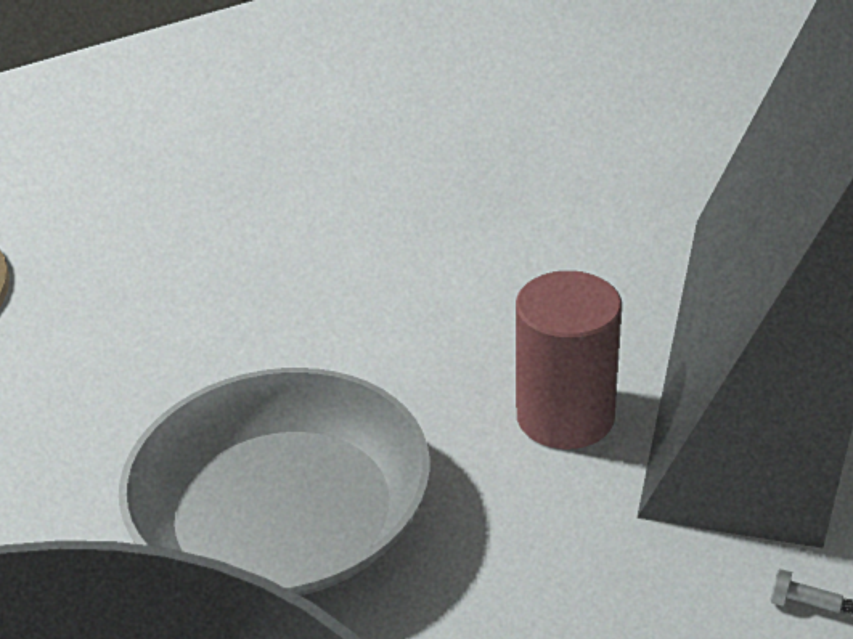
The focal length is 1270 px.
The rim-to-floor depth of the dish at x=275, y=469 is 0.015 metres.
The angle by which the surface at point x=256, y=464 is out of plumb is 90 degrees.
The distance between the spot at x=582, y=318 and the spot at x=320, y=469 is 0.089 metres.
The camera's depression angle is 39 degrees.
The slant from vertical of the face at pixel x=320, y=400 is 35 degrees.
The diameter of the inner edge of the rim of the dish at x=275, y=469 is 0.081 metres.
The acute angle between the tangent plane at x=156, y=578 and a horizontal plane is 86 degrees.
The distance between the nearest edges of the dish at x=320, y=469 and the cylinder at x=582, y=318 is 0.034 metres.
